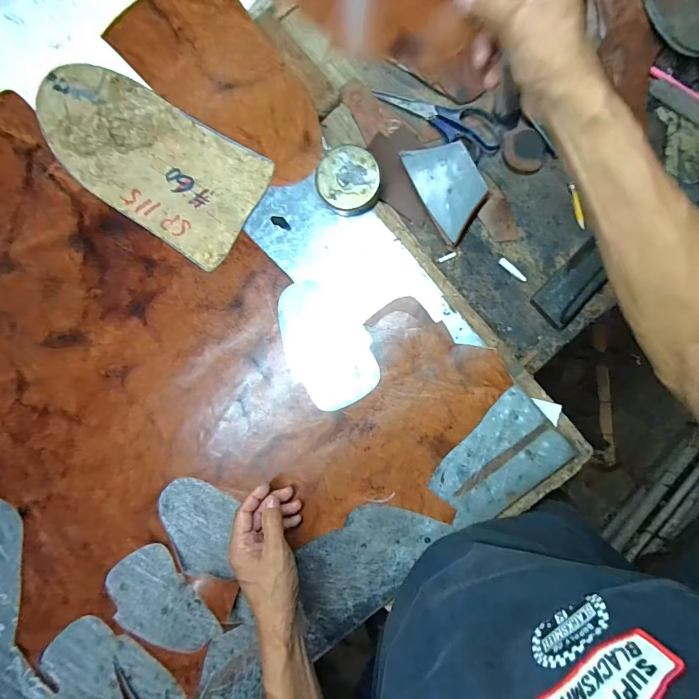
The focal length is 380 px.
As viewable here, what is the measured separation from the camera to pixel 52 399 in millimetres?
517

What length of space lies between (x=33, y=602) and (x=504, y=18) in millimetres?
793

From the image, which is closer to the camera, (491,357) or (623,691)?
(623,691)

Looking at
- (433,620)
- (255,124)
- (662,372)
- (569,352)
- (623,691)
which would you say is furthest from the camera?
(569,352)

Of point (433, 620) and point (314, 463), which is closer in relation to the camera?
point (433, 620)

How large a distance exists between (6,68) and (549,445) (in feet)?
2.600

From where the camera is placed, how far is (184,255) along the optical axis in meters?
0.497

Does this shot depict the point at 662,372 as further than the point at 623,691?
Yes

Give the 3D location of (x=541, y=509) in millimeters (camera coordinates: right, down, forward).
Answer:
(242, 199, 455)

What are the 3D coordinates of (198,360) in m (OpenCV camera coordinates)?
(-0.185, 0.013, 0.495)

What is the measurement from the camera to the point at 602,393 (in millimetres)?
1257

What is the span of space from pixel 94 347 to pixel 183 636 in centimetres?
37.3

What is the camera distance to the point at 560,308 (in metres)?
0.453

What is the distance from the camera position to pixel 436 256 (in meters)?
0.493

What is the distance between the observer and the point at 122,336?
505 millimetres

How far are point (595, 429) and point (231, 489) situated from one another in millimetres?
1311

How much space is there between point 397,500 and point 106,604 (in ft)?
1.259

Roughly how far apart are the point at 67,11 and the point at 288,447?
58.7cm

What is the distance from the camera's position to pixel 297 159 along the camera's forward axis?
48.4cm

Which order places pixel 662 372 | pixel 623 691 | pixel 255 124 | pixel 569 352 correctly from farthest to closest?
pixel 569 352
pixel 255 124
pixel 662 372
pixel 623 691

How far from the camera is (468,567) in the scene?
1.177 feet

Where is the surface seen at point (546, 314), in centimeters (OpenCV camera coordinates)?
(25.0, -4.4, 45.7)

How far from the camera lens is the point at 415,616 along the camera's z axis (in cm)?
34.9
